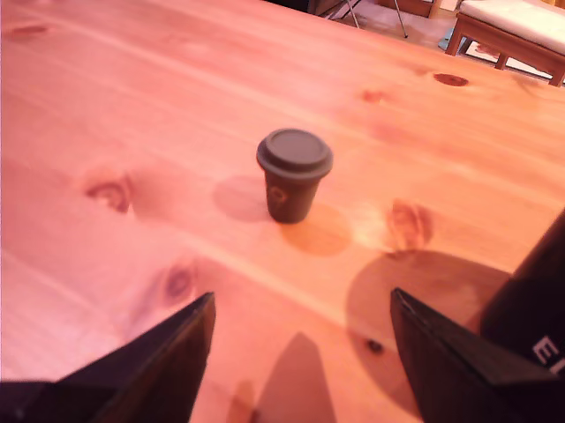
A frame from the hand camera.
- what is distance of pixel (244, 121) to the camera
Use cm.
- About 27.4 cm.
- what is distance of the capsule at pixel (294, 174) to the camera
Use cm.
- About 18.0 cm.
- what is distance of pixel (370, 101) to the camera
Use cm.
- About 30.8 cm.
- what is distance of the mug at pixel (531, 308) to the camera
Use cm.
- About 14.1 cm.
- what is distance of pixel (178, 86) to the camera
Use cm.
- About 29.7 cm.
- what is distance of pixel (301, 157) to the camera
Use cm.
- About 18.1 cm.
